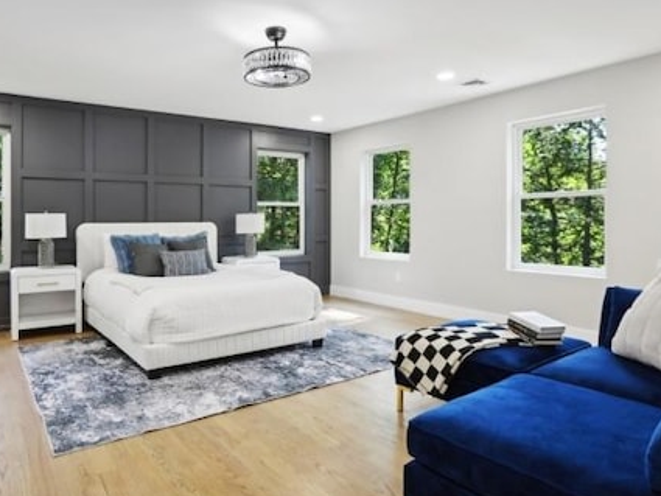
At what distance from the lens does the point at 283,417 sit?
2.95 m

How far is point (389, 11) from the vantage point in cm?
311

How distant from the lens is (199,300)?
364 cm

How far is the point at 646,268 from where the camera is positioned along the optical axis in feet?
14.2

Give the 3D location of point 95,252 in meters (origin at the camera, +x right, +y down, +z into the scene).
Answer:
(-2.61, 0.05, 5.18)

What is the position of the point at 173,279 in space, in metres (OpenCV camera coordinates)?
(-1.47, 0.29, 4.42)

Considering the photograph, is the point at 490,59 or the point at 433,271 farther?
the point at 433,271

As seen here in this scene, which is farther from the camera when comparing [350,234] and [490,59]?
[350,234]

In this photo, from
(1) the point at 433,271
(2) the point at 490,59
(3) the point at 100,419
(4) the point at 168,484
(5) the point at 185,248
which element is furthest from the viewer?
(1) the point at 433,271

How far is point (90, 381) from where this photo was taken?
337 centimetres

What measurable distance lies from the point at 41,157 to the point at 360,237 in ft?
13.7

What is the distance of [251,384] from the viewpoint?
344 cm

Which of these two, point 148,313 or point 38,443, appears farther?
point 148,313

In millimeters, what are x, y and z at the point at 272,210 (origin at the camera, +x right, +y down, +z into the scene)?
(-857, -550, 7048)

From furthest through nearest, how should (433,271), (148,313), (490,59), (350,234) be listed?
(350,234)
(433,271)
(490,59)
(148,313)

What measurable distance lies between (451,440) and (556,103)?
411cm

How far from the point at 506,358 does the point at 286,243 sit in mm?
4870

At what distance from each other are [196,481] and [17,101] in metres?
4.52

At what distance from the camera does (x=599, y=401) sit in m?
1.93

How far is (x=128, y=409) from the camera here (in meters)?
2.92

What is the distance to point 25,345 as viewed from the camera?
4.28 metres

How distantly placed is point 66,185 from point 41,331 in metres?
1.60

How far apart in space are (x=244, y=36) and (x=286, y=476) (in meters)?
2.84
